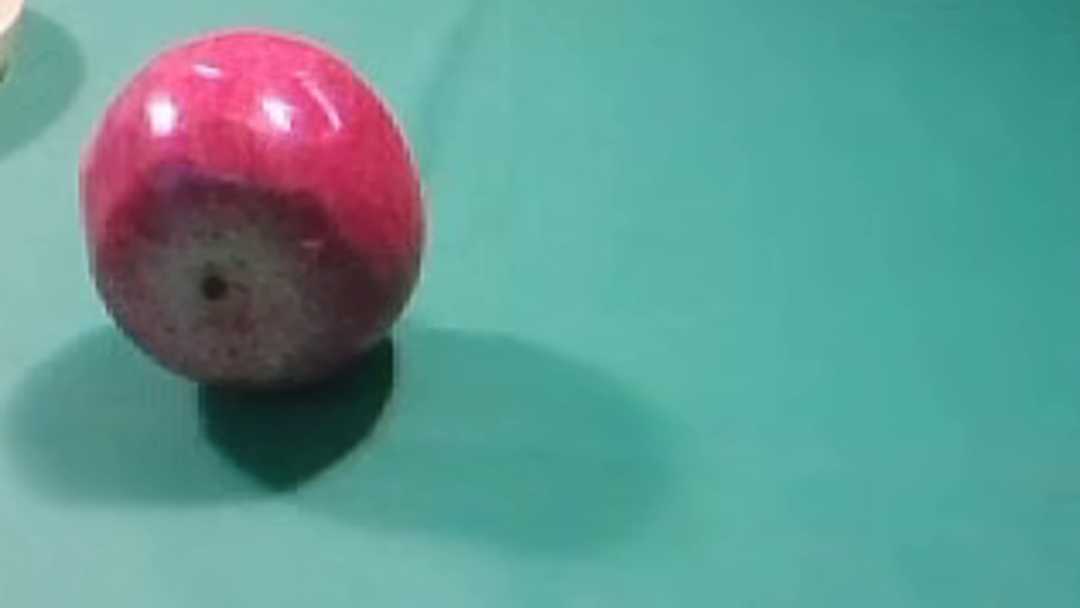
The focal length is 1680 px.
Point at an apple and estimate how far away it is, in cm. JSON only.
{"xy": [251, 186], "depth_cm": 36.1}
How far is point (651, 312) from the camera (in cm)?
44.6
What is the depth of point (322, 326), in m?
0.380
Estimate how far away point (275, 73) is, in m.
0.374
